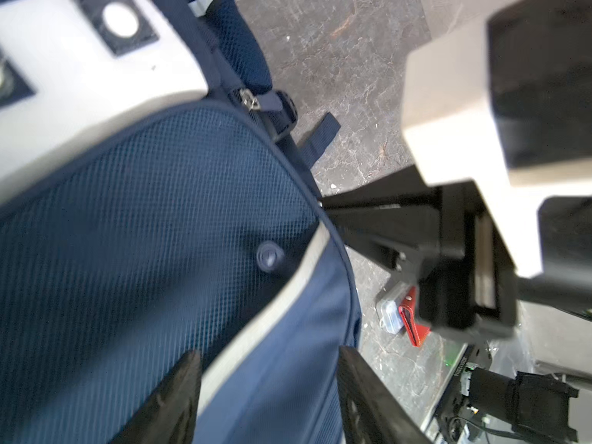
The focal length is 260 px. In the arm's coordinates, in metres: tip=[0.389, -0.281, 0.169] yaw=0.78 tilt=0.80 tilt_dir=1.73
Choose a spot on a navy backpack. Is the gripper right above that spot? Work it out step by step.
Navy backpack: pixel (169, 247)
Going straight down, the gripper lands at: (240, 351)
Offset right in the picture ≈ -0.033 m
Offset up in the picture ≈ 0.044 m
Picture right, in the arm's axes = (cos(yaw), sin(yaw)) = (cos(0.78), sin(0.78)) = (0.711, 0.703)
Picture up, in the arm's axes = (-sin(yaw), cos(yaw)) = (-0.703, 0.711)
Move = offset right × picture right + offset up × picture up = -0.033 × (0.711, 0.703) + 0.044 × (-0.703, 0.711) = (-0.054, 0.008) m
Goal = tip + move = (0.389, -0.281) + (-0.054, 0.008) = (0.335, -0.273) m
Distance to move = √((-0.054)² + 0.008²) = 0.055 m
Lined up (within 0.02 m)? 0.055 ≥ 0.02, so no
